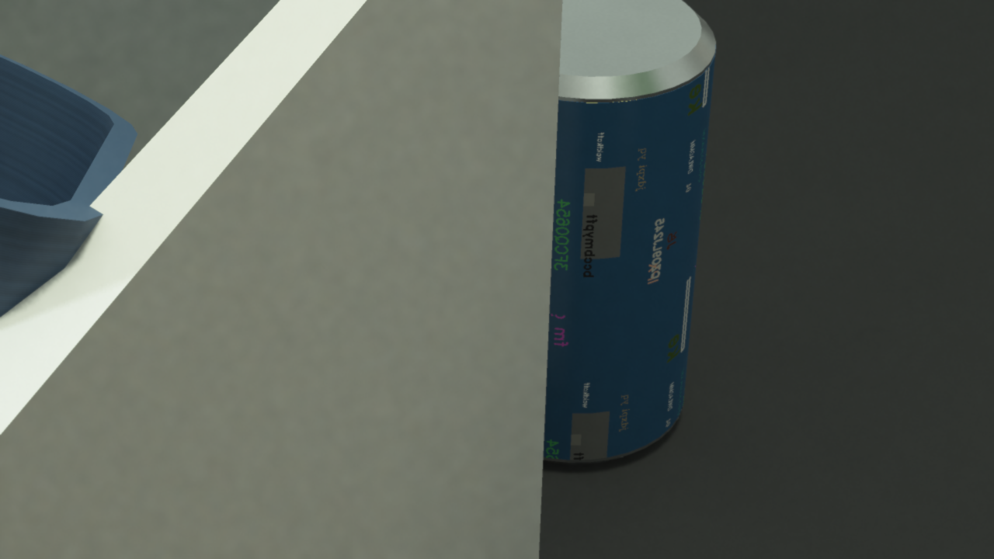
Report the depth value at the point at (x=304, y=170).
285 mm
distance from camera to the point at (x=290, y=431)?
301 mm
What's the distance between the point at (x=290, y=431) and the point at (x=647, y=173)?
218 mm
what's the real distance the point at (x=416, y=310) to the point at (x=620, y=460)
212 mm
